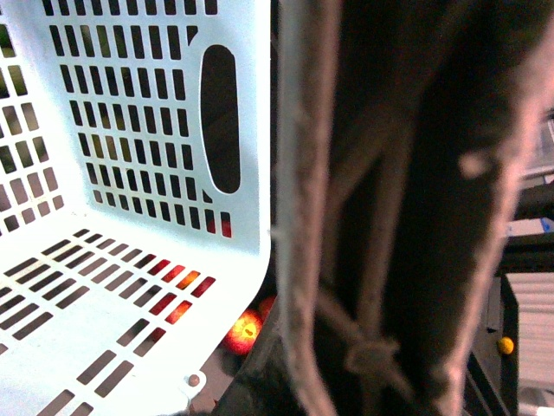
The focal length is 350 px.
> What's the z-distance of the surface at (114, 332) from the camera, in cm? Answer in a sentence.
The estimated depth of the surface at (114, 332) from the camera is 23.3 centimeters.
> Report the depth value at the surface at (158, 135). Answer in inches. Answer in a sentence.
The camera sees the surface at (158, 135) at a depth of 10.6 inches.
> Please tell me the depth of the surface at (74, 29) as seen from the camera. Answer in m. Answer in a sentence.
The distance from the camera to the surface at (74, 29) is 0.254 meters.
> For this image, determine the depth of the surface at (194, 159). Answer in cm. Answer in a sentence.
The surface at (194, 159) appears at a camera distance of 26.8 centimeters.
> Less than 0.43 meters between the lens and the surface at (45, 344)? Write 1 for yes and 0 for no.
1
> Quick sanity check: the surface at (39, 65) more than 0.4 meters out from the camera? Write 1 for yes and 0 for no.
0
